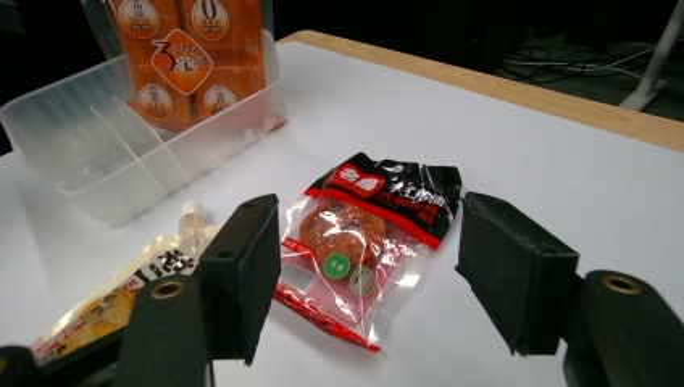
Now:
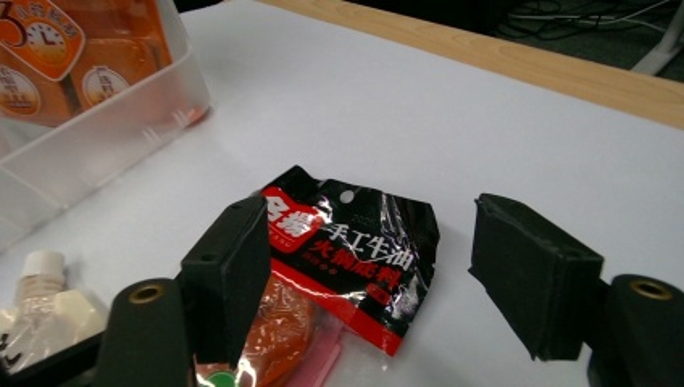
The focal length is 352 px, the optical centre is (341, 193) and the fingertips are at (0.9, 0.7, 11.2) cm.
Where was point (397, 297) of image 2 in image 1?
[436, 219]
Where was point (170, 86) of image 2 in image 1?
[264, 101]
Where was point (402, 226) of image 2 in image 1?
[437, 183]
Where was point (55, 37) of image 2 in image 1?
[193, 66]
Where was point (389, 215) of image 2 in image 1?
[427, 177]
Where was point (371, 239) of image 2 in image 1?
[417, 191]
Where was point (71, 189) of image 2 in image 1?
[196, 168]
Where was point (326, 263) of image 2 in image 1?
[391, 203]
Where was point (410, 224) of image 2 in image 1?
[441, 182]
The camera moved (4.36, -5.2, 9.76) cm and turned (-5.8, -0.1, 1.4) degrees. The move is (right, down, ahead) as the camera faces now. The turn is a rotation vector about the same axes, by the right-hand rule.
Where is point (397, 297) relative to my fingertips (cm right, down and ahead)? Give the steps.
In image 1: (436, 219)
Lens distortion: small
Without the rotation = (436, 219) rotated by (5.8, 0.1, -1.4) degrees = (437, 181)
Shift in y = 181 − 297 = -116 px
Pixels from centre = 181 − 193 = -12 px
Depth = (focal length × move down − pixels from centre × move ahead) / shift = (352 × (-5.2) − (-12) × 9.76) / (-116) = (-1830.4 − (-117.12)) / (-116) = -1713.28 / (-116) = 14.8 cm
Right of the camera = (x − centre x) × depth / focal length = (397 − 341) × 14.8 / 352 = 2.4 cm
Down from the camera = (y − centre y) × depth / focal length = (297 − 193) × 14.8 / 352 = 4.4 cm
Offset = (right, down, depth) − fingertips = (2.4, 4.4, 14.8) − (0.9, 0.7, 11.2) = (1.5, 3.7, 3.6) cm
Between the fingers? no
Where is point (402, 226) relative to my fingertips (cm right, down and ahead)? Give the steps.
In image 1: (437, 183)
Lens distortion: small
Without the rotation = (437, 183) rotated by (5.8, 0.1, -1.4) degrees = (438, 145)
Shift in y = 145 − 226 = -81 px
Pixels from centre = 145 − 193 = -48 px
Depth = (focal length × move down − pixels from centre × move ahead) / shift = (352 × (-5.2) − (-48) × 9.76) / (-81) = (-1830.4 − (-468.48)) / (-81) = -1361.92 / (-81) = 16.8 cm
Right of the camera = (x − centre x) × depth / focal length = (402 − 341) × 16.8 / 352 = 2.9 cm
Down from the camera = (y − centre y) × depth / focal length = (226 − 193) × 16.8 / 352 = 1.6 cm
Offset = (right, down, depth) − fingertips = (2.9, 1.6, 16.8) − (0.9, 0.7, 11.2) = (2.0, 0.9, 5.6) cm
Between the fingers? no
